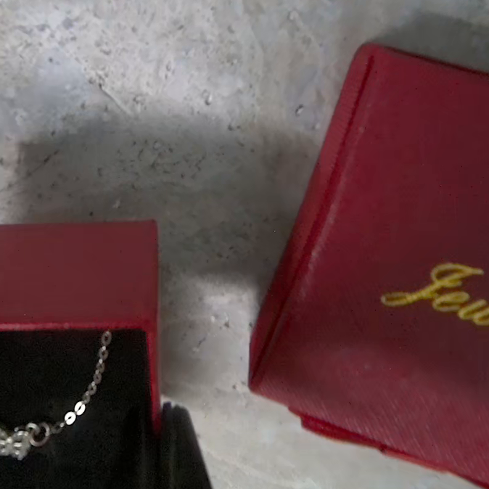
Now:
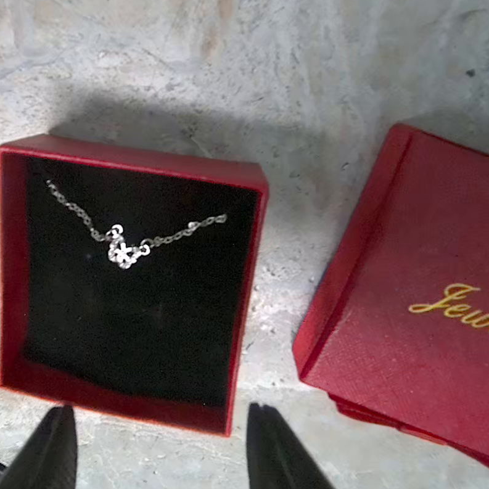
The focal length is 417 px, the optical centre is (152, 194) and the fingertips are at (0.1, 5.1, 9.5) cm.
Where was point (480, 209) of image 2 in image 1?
[485, 159]
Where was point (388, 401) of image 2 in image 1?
[362, 419]
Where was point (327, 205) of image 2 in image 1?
[279, 164]
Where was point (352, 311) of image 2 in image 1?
[302, 313]
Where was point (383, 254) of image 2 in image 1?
[341, 234]
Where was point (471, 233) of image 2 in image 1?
[467, 193]
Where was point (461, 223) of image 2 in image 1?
[452, 180]
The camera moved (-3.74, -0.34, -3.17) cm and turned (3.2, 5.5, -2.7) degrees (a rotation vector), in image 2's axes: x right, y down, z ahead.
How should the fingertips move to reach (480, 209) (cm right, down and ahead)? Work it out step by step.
In image 1: (485, 159)
Lens distortion: small
Corrected for the turn = (485, 159) rotated by (-3.2, -5.5, 2.7) degrees = (424, 198)
Parallax in x = 424 − 480 = -56 px
Pixels from centre = 424 − 152 = 272 px
Depth = (focal length × move right − pixels from centre × move ahead) / parallax = (417 × (-3.74) − 272 × (-3.17)) / (-56) = (-1559.58 − (-862.24)) / (-56) = -697.34 / (-56) = 12.5 cm
Right of the camera = (x − centre x) × depth / focal length = (480 − 152) × 12.5 / 417 = 9.8 cm
Down from the camera = (y − centre y) × depth / focal length = (209 − 194) × 12.5 / 417 = 0.4 cm
Offset = (right, down, depth) − fingertips = (9.8, 0.4, 12.5) − (0.1, 5.1, 9.5) = (9.7, -4.7, 3.0) cm
If I closed now, would that point be between the fingertips? no
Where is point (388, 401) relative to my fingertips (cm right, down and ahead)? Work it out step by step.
In image 1: (362, 419)
Lens distortion: small
Corrected for the turn = (362, 419) rotated by (-3.2, -5.5, 2.7) degrees = (309, 449)
Parallax in x = 309 − 388 = -79 px
Pixels from centre = 309 − 152 = 157 px
Depth = (focal length × move right − pixels from centre × move ahead) / parallax = (417 × (-3.74) − 157 × (-3.17)) / (-79) = (-1559.58 − (-497.69)) / (-79) = -1061.89 / (-79) = 13.4 cm
Right of the camera ≈ 7.6 cm
Down from the camera ≈ 6.2 cm
Offset = (right, down, depth) − fingertips = (7.6, 6.2, 13.4) − (0.1, 5.1, 9.5) = (7.5, 1.1, 3.9) cm
If I closed now, would that point be between the fingertips? no
